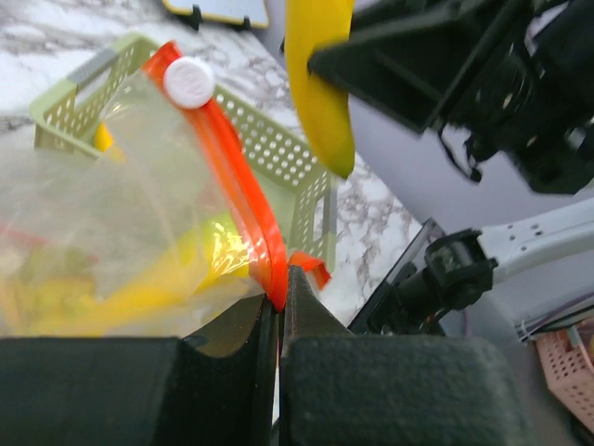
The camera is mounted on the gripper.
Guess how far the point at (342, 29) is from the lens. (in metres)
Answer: 0.18 metres or so.
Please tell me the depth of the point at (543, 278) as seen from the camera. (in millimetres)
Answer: 711 millimetres.
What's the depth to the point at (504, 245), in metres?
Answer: It's about 0.45 metres away.
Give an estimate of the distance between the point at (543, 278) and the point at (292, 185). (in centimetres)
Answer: 55 centimetres
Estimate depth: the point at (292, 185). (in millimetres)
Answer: I'd estimate 535 millimetres.
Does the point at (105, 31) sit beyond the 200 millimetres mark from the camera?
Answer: Yes.
